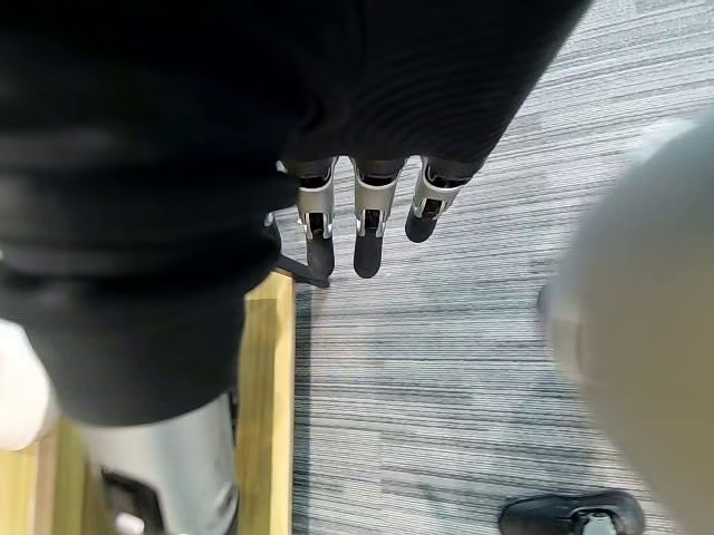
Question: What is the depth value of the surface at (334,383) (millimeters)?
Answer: That's 624 millimeters.

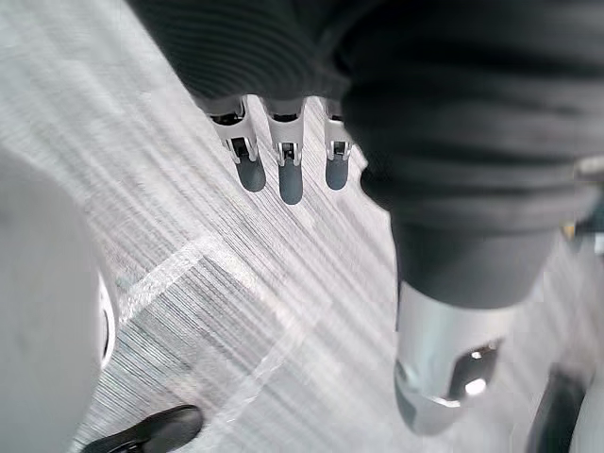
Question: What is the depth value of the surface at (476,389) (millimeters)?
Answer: That's 65 millimeters.

